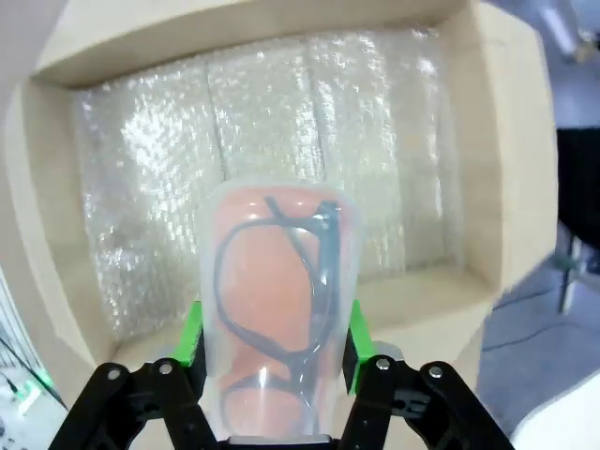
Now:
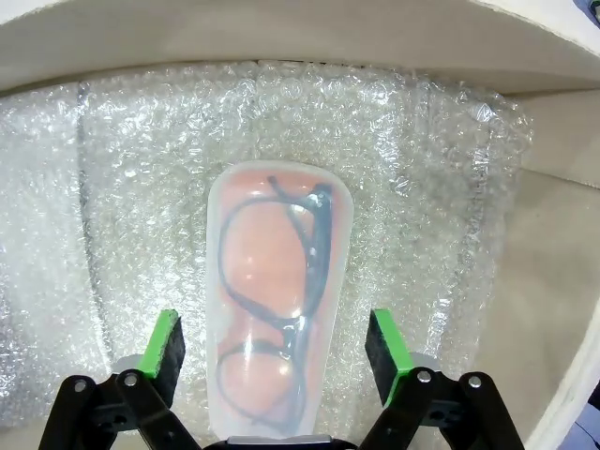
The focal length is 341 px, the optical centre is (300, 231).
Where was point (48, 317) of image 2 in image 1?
[188, 215]
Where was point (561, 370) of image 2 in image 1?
[496, 126]
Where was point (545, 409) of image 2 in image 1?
[499, 149]
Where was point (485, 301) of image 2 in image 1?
[454, 128]
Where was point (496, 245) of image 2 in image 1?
[449, 97]
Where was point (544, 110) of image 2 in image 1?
[449, 28]
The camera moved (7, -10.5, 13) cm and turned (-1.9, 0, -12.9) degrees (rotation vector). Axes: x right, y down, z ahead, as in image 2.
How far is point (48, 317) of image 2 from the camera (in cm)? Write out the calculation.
Match in image 1: (188, 215)
Lens distortion: too large to triangulate
Depth ≈ 17.7 cm
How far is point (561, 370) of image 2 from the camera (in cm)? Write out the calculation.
Match in image 1: (496, 126)
Lens distortion: too large to triangulate
Depth ≈ 9.3 cm
